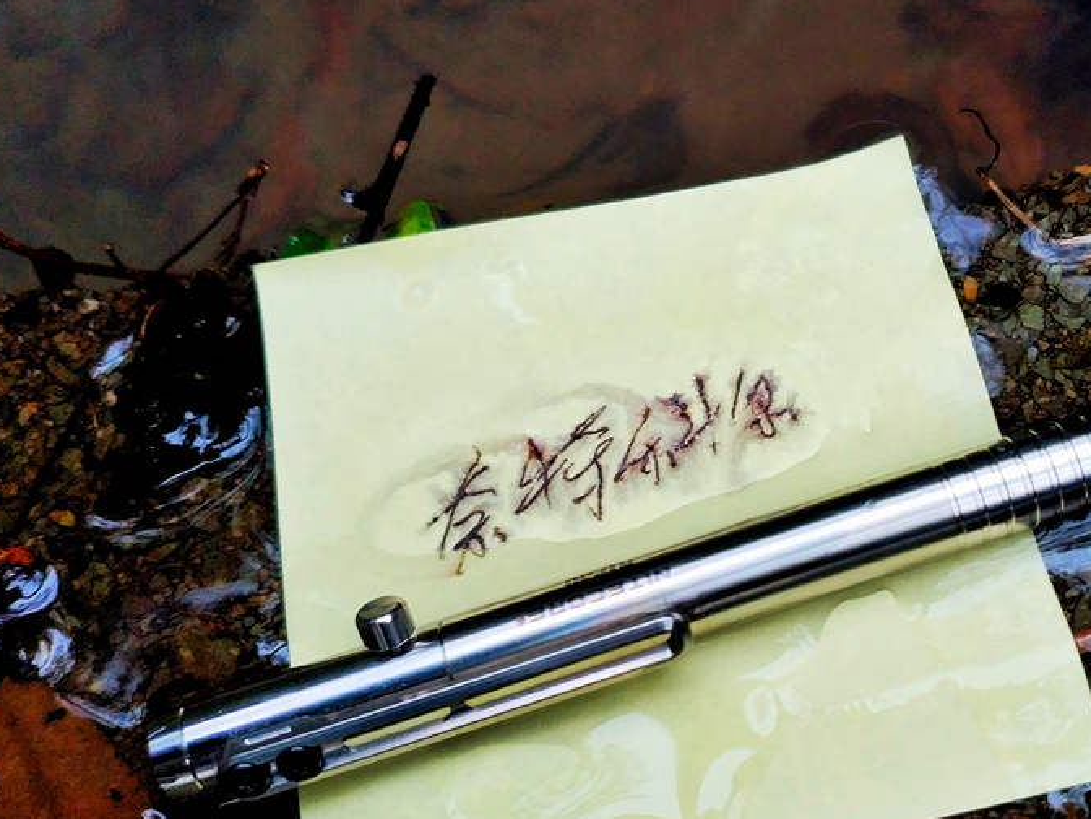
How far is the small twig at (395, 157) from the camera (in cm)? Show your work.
Edge pixels: (422, 73), (358, 243)
Real span ≈ 2.1 cm
Apparent span = √((422 - 358)² + (243 - 73)²) = 182 px
Focal length ≈ 1540 px
Distance from the camera = focal length · real span / apparent span = 1540 · 2.1 / 182 = 17.8 cm
